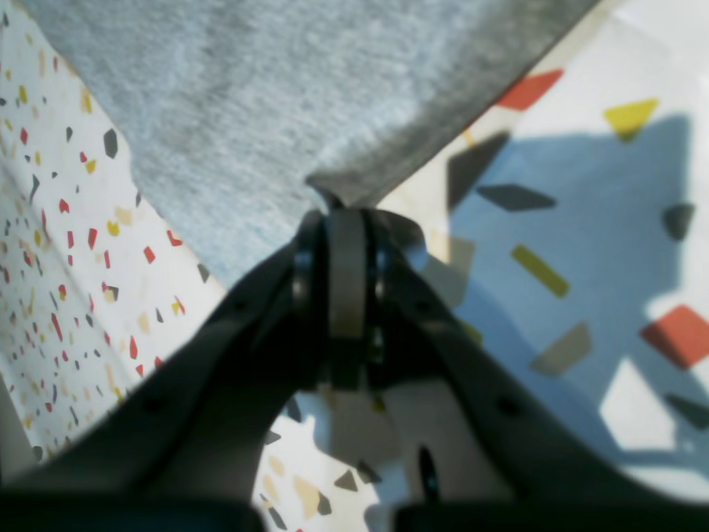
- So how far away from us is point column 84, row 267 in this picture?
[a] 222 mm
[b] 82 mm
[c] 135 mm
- [a]
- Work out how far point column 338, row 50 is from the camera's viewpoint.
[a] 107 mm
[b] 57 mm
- [a]
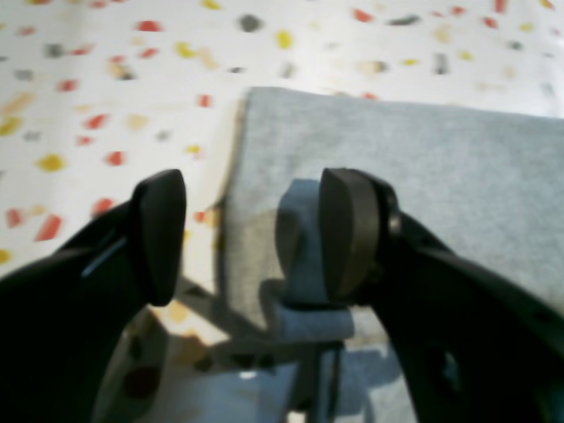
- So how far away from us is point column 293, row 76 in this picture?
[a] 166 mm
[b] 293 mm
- [a]
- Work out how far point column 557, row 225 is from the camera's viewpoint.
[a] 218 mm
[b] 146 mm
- [b]
